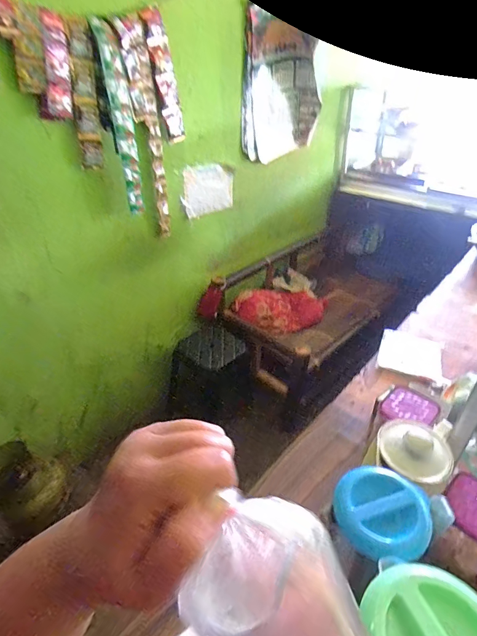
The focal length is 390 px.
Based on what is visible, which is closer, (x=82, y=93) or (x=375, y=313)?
(x=82, y=93)

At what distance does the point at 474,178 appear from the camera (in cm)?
210.1

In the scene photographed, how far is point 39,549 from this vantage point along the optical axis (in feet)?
0.746

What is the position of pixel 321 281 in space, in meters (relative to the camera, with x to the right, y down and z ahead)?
(0.519, -0.228, 2.416)

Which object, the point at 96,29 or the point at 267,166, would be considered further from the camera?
the point at 267,166

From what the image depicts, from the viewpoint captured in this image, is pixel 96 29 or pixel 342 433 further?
pixel 96 29

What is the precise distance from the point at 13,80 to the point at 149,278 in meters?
0.836

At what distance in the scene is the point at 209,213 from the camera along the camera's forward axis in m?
1.824

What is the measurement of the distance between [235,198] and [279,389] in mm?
951

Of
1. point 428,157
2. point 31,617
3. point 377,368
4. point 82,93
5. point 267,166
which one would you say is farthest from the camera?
point 428,157

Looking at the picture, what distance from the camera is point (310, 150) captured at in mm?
2115

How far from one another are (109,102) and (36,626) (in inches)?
53.31

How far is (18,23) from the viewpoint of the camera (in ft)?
3.235

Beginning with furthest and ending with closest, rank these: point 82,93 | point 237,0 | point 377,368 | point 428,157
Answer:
point 428,157 > point 237,0 > point 82,93 > point 377,368

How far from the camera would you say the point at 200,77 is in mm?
1478

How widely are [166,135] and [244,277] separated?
0.844 meters

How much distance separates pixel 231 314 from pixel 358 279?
977 millimetres

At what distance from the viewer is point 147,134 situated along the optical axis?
4.532ft

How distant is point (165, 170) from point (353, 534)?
1.399 meters

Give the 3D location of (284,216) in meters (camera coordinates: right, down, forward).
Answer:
(0.265, -0.578, 2.216)

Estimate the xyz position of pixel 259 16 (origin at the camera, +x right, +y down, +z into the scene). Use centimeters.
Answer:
(8.3, -118.2, 152.3)

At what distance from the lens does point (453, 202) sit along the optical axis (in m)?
2.146

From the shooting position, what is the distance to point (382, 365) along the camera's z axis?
106.9 cm
